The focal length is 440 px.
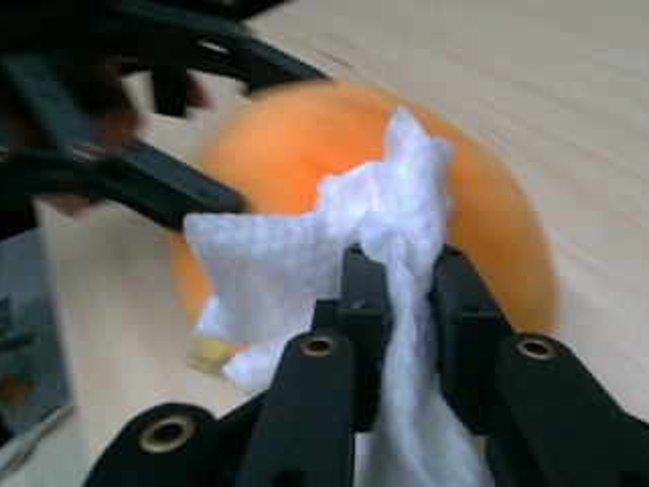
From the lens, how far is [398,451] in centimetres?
6.8

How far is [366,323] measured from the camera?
7.5 cm

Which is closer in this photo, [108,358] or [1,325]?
[108,358]

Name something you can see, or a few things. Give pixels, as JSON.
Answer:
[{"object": "white wipe", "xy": [333, 254]}]

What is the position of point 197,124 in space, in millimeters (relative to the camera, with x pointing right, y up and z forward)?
(-103, 97, 368)

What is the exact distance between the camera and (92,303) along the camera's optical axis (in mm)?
255

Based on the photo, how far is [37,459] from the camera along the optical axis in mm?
291

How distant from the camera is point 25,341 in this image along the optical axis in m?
1.218

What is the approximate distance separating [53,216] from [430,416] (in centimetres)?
33.1

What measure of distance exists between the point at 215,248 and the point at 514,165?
0.199 m

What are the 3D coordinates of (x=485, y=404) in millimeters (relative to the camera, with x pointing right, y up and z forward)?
(28, -28, 74)

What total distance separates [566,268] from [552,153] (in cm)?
8.3

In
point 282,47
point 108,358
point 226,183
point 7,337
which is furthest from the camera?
point 7,337

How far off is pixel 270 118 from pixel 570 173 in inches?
6.80

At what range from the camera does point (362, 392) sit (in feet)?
0.250

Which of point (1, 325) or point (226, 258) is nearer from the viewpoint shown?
point (226, 258)

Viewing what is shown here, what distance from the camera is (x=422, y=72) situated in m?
0.336

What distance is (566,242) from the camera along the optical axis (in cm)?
19.9
